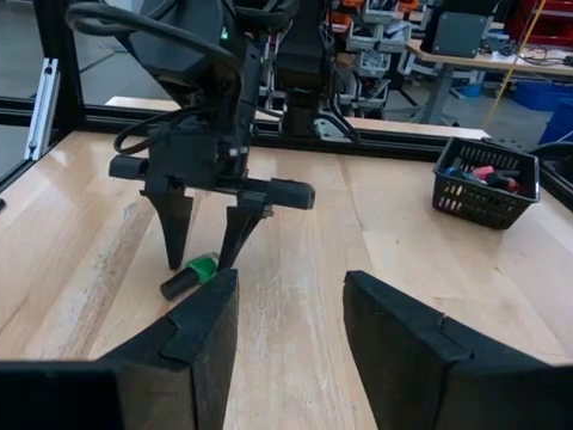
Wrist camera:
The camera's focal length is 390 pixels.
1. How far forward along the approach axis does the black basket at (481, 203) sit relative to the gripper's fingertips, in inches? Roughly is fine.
I'd say 13 in.
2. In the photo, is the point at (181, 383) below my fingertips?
Yes.
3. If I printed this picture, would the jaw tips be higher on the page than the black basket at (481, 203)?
No.
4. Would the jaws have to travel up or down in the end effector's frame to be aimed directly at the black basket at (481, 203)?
Go down.
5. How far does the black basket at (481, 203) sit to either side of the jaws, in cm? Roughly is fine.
Looks like 25 cm to the right.
